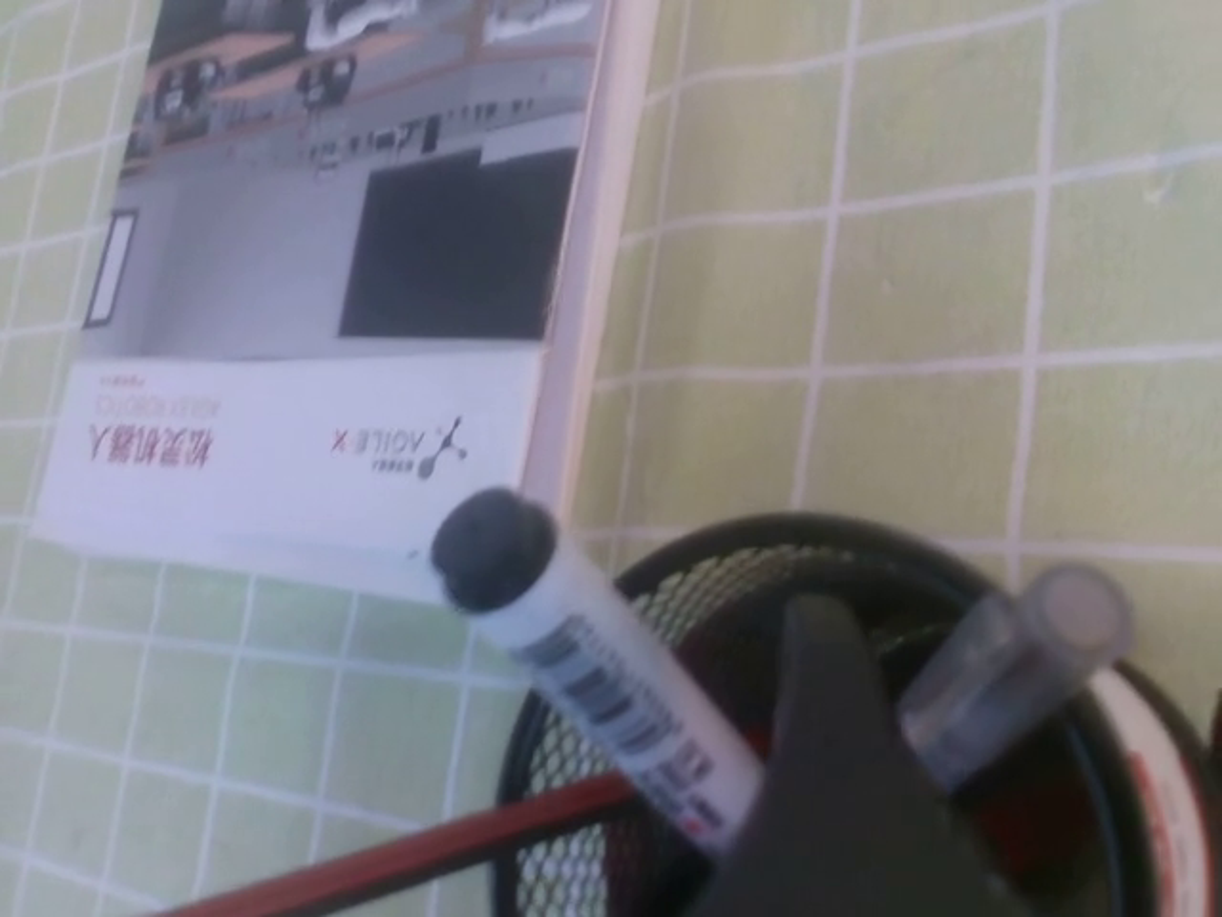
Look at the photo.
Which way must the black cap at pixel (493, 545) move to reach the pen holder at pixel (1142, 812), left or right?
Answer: Right
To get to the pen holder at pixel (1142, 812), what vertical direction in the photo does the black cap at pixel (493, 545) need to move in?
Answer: Down
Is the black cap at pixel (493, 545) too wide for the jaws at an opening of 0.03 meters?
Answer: No
